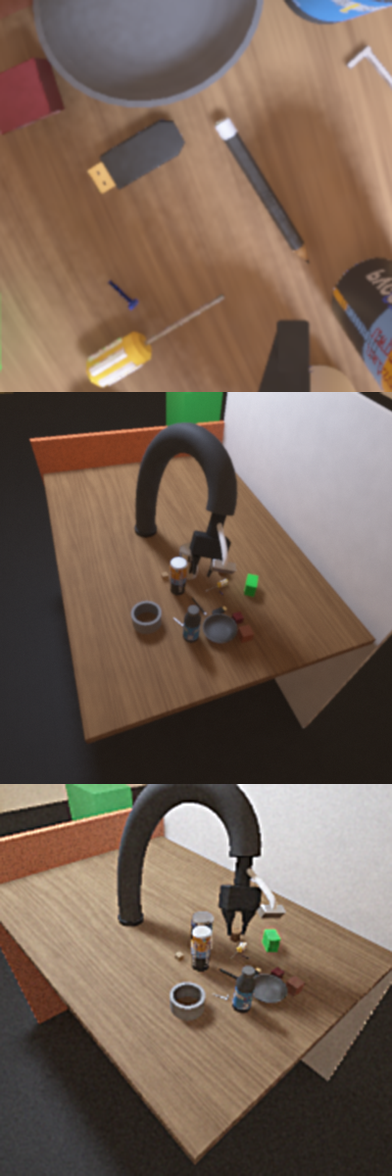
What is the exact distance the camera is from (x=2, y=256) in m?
0.247

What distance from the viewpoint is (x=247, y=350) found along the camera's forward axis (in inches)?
10.53

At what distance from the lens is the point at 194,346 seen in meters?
0.265

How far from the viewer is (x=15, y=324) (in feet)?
0.847

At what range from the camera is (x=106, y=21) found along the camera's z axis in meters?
0.216

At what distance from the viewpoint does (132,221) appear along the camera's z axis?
0.805 feet
